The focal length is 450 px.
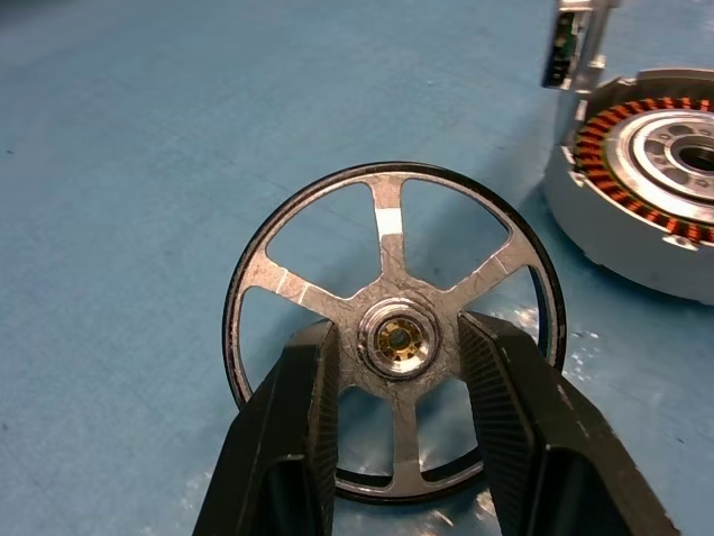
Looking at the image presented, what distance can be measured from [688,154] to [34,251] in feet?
0.819

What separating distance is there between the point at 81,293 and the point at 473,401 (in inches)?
5.87

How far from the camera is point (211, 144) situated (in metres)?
0.217

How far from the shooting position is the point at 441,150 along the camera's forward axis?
8.13 inches

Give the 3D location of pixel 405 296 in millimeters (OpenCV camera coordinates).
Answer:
(11, 7, 101)

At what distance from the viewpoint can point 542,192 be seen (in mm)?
187

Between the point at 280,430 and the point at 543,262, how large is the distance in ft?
0.232

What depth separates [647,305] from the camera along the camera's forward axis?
0.151 m

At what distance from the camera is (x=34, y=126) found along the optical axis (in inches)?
9.03

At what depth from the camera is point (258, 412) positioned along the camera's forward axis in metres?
0.068

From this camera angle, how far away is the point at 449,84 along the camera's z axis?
0.238 meters

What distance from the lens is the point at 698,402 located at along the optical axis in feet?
0.422

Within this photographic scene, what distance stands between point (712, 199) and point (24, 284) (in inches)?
9.55

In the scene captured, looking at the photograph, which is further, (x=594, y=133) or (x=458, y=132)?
(x=458, y=132)

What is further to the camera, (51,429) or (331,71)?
(331,71)

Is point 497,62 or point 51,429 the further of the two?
point 497,62

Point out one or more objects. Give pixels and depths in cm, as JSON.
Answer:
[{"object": "spoked rotor", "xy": [385, 228], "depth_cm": 10.3}]

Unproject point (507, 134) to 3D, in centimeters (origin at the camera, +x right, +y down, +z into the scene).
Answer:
(7.3, -6.4, 21.2)
